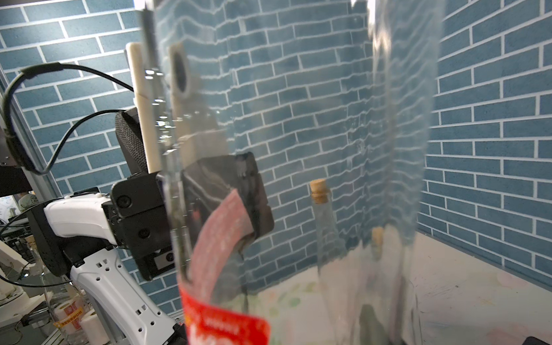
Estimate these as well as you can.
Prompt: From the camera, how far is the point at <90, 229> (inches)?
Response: 14.5 inches.

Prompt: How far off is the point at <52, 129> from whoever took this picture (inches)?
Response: 24.0 inches.

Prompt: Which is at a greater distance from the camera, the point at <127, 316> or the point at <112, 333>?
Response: The point at <112, 333>.

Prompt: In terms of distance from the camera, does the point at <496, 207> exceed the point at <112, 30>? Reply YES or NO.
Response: NO.

